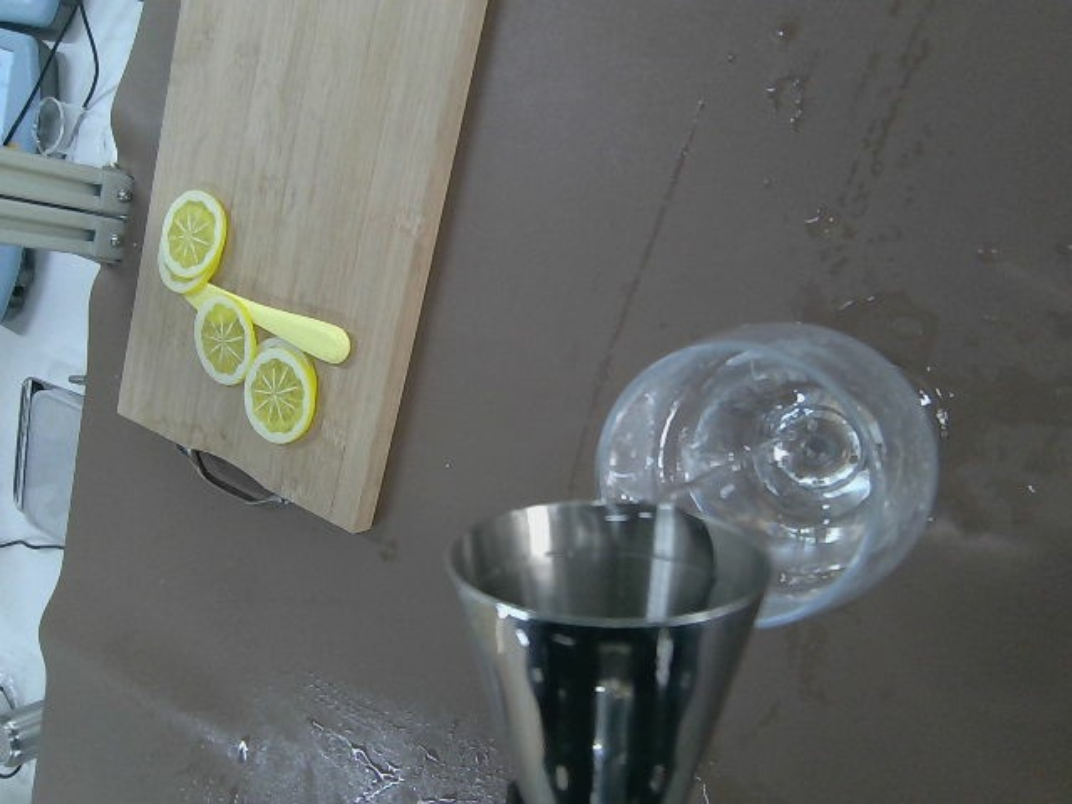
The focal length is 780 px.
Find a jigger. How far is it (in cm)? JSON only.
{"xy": [566, 603], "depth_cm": 17.9}
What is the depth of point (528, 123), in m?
0.411
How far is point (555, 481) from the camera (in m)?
0.412
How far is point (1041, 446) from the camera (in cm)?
30.4
